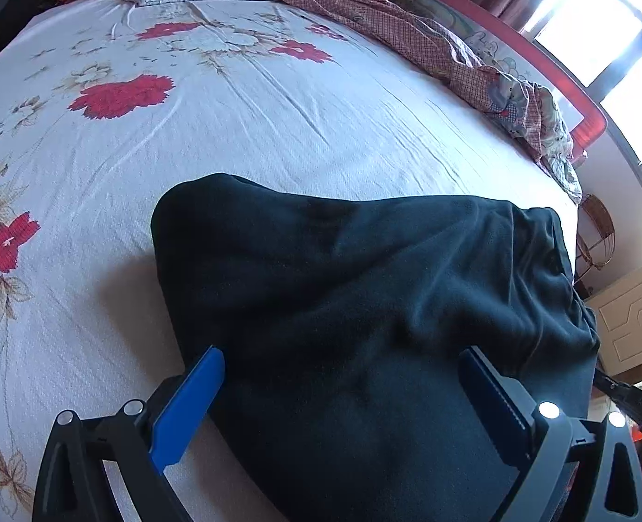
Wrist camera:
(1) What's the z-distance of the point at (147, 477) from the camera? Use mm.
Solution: It's about 39 mm away.
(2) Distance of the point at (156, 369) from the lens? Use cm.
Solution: Maybe 11.0 cm.
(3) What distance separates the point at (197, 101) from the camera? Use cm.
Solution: 21.4 cm from the camera.
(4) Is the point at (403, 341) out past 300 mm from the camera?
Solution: No.
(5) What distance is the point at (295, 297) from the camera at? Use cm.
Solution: Depth: 12.4 cm.
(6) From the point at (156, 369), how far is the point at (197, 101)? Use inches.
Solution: Somewhere around 8.8 in.
